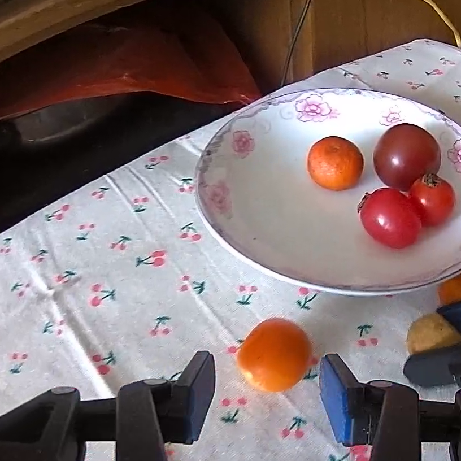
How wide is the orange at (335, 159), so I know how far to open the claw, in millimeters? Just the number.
34

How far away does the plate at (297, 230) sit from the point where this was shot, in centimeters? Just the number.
23.9

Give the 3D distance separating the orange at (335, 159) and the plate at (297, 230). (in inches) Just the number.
1.9

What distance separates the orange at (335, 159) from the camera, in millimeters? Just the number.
241

